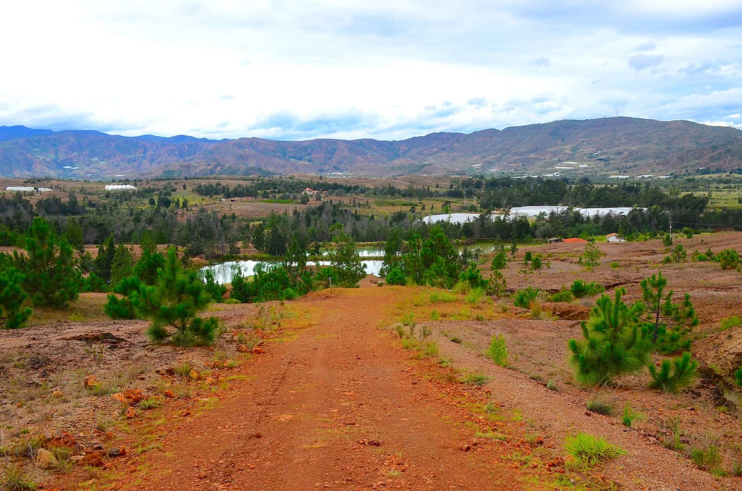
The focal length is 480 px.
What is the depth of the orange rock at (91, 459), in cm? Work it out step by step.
Edge pixels: (79, 459), (104, 459)
Real size ≈ 26.2 cm
Apparent size = 104 − 79 = 25 px
Distance = focal length × real size ÷ apparent size = 480 × 26.2 ÷ 25 = 503.0 cm
